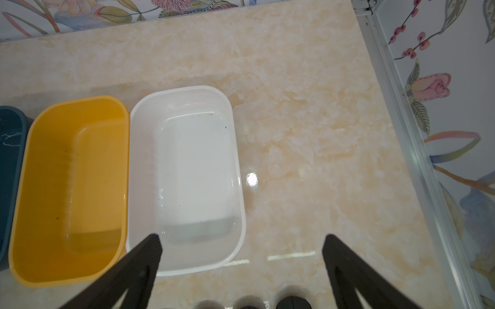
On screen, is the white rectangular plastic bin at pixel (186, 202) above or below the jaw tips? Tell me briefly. In the image, the white rectangular plastic bin at pixel (186, 202) is above the jaw tips.
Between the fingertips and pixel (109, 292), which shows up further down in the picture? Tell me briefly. In the picture, pixel (109, 292) appears further down.
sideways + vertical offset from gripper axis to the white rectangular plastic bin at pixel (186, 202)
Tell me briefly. It's 10 cm left and 12 cm down.
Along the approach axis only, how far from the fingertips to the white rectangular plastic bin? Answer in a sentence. Along where the gripper points, the separation between its tips and the white rectangular plastic bin is 17 cm.
